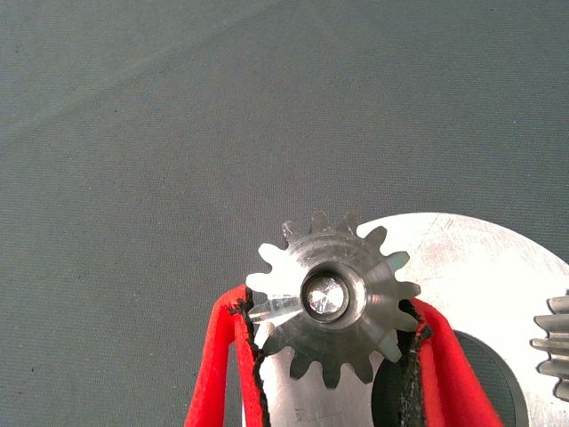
Need depth of pixel (36, 226) from the camera. In inches, please. About 5.7 inches.
Need depth of the silver-white disc at (463, 267) from the camera. In inches, please. About 4.9 inches.
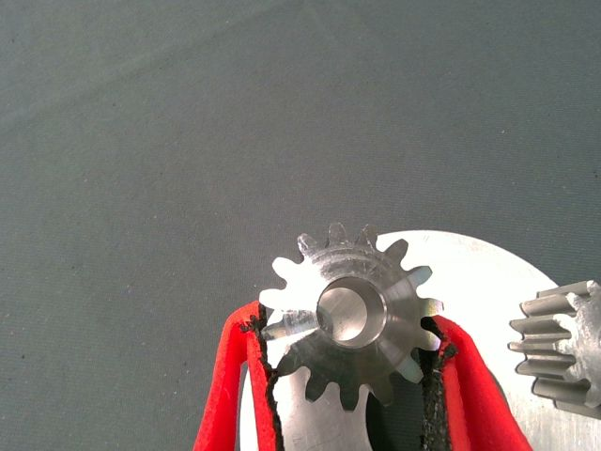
Need depth of the disc at (489, 301) from the camera. In inches, please. About 5.3 inches.
Need depth of the seated gear at (563, 343) from the camera. In inches, please. About 4.1 inches.
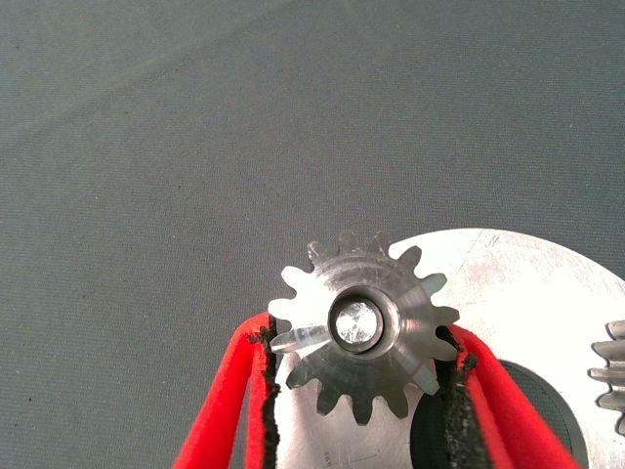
Need depth of the pin at (355, 322) from the camera. In inches, please. About 3.2 inches.
Need depth of pixel (524, 98) from the camera. In inches, please. About 6.1 inches.
